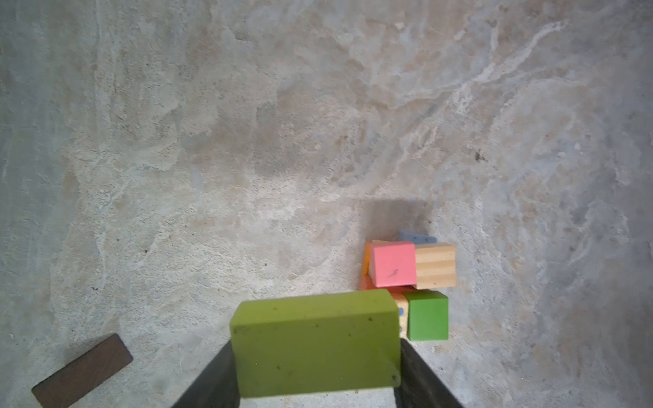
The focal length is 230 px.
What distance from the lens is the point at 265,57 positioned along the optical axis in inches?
7.94

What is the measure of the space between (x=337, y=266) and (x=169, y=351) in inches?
6.93

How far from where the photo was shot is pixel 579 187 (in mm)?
214

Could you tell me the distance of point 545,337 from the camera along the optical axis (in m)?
0.22

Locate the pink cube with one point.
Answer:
(392,264)

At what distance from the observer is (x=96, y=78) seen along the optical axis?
200 mm

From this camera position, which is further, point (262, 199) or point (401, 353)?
point (262, 199)

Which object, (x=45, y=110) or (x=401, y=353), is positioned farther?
(x=45, y=110)

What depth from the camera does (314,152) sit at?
20.8cm

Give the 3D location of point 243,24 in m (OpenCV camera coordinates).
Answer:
(-0.063, -0.157, 0.199)

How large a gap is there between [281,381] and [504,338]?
247 millimetres

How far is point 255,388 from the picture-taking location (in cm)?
8.4

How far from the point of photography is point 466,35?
20.3 centimetres

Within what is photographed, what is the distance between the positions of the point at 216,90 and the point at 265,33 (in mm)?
64

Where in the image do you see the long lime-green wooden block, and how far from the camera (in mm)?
[315,336], 82 mm

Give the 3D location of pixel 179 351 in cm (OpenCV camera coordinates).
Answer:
(-13.0, 11.9, 21.8)

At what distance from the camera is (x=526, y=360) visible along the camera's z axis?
0.737 feet

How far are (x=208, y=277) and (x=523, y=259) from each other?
0.30m
